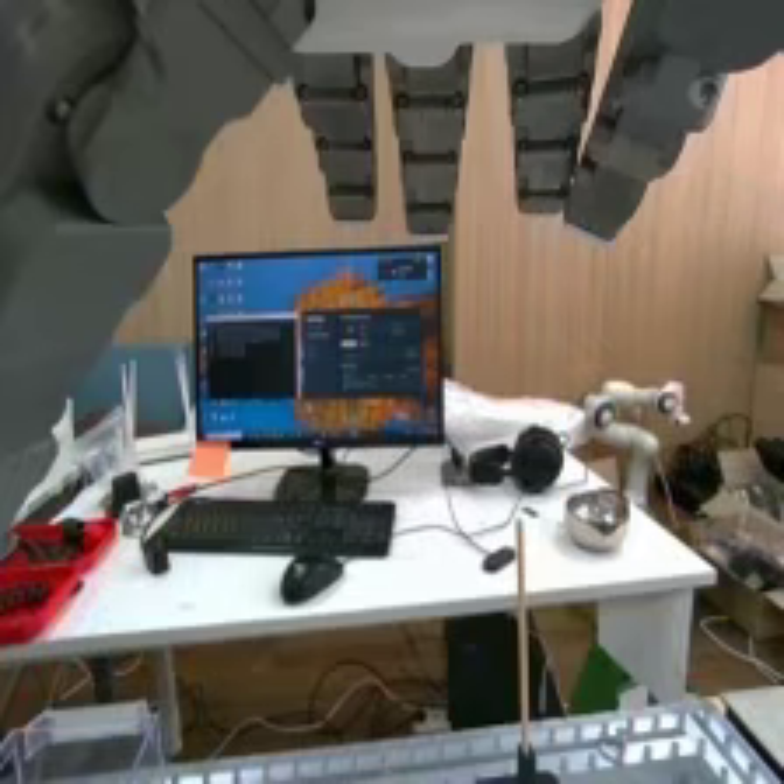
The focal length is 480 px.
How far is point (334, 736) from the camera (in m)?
1.475
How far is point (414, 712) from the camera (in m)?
1.532
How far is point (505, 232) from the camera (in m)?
2.529
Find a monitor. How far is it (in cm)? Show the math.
Position in the image: (320, 348)
Edge pixels: (196, 361), (437, 355)
Apparent span = sqrt((437 - 196)**2 + (361 - 355)**2) = 241 px
Actual span ~ 53.0 cm
Distance from the camera = focal length * actual span / apparent span = 480 * 53.0 / 241 = 105.6 cm
